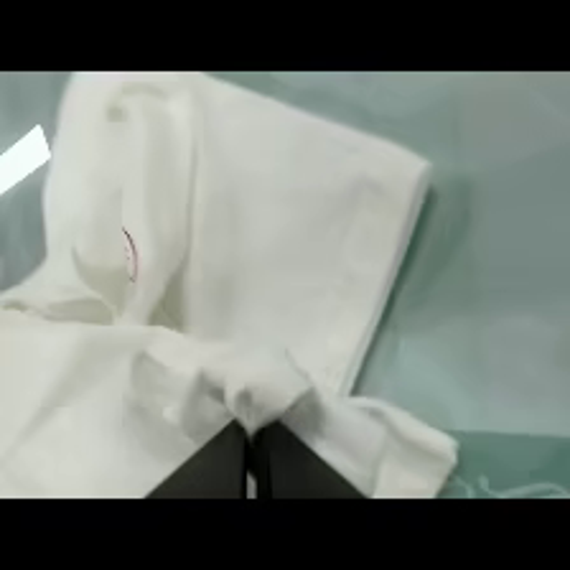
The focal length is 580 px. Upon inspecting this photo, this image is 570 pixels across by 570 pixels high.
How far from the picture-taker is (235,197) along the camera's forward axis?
247mm

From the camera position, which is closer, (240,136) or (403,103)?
(403,103)

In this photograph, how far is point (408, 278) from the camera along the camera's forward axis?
20.3 centimetres

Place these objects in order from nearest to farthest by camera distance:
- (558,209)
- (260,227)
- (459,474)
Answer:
1. (558,209)
2. (459,474)
3. (260,227)

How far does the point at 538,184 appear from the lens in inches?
6.47

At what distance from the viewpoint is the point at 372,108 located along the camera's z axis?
7.86 inches

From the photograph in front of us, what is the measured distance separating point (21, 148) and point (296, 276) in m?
0.31

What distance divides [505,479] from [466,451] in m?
0.01

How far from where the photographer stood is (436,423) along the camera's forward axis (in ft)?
0.66

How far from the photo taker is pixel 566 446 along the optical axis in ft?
0.56

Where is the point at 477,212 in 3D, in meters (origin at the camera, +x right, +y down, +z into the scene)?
(0.071, -0.032, 0.179)

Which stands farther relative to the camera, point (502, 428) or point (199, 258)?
point (199, 258)

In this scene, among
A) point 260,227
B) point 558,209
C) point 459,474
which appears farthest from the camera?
point 260,227

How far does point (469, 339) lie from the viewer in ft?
0.62

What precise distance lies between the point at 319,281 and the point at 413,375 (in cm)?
5.0

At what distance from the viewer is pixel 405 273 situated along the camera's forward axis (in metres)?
0.20

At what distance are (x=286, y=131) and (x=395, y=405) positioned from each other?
114 mm

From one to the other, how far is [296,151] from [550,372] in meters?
0.12

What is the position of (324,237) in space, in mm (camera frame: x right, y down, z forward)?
(29, -30, 223)

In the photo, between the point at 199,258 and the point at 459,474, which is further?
the point at 199,258

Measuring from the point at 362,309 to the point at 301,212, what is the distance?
0.148 ft

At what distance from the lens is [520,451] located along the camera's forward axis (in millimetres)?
181

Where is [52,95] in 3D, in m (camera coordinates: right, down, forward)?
(-0.133, -0.152, 0.400)
